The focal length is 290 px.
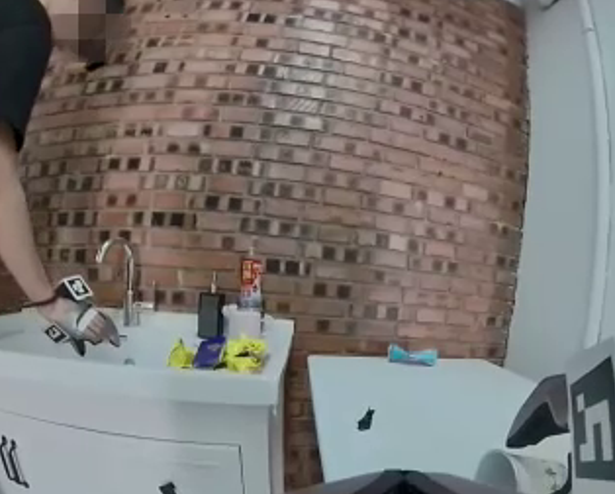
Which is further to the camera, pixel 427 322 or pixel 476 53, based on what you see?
pixel 476 53

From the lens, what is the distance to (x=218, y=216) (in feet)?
3.25

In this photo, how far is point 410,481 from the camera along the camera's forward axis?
7.6 cm

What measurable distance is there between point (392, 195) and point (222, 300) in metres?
0.64

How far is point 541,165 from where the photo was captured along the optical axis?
36.25 inches

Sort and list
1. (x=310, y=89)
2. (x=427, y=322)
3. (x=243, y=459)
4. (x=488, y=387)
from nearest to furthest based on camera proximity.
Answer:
(x=243, y=459)
(x=488, y=387)
(x=427, y=322)
(x=310, y=89)

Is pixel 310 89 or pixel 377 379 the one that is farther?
pixel 310 89

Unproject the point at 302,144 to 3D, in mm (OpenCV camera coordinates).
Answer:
(-24, -338, 1011)

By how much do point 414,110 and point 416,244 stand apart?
0.49 meters

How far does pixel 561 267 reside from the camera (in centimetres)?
73.8

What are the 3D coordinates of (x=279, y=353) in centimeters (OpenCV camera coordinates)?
(-7.1, 23.3, 64.6)

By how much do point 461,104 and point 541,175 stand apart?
0.41 metres

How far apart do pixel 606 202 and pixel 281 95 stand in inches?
42.40

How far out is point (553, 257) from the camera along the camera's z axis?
0.78 m

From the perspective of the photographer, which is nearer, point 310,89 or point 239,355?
point 239,355

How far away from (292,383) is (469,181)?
0.96m

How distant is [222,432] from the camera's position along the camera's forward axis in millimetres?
473

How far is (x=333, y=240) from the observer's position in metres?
0.98

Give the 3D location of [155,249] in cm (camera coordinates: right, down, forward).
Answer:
(-49.2, -0.6, 98.3)

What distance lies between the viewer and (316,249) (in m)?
0.97

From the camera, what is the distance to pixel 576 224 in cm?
70.2

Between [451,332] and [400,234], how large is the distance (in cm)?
40.4

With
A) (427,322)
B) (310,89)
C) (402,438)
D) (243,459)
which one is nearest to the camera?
(402,438)
